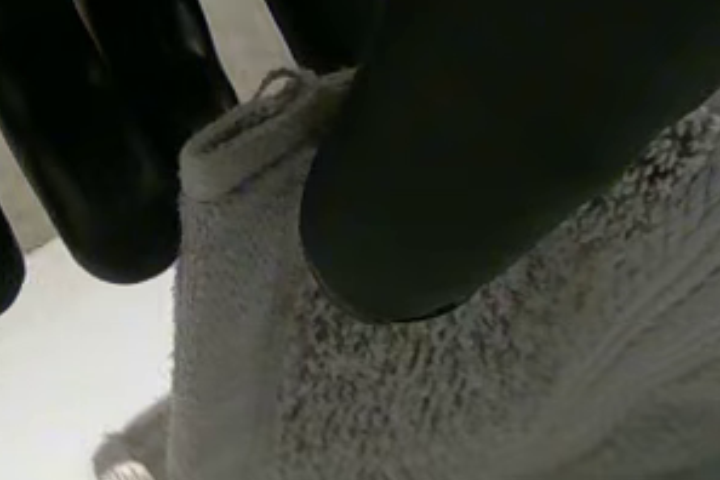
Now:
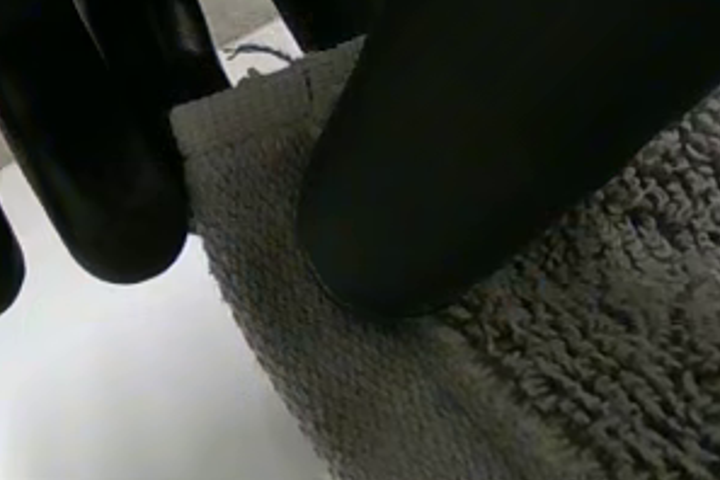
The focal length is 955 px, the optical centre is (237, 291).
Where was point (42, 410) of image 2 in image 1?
out of view
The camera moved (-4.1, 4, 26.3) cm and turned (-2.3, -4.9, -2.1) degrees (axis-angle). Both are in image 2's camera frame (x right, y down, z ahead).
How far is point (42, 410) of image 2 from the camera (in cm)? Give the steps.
In image 1: out of view, so can't triangulate
Estimated depth ≈ 27.6 cm
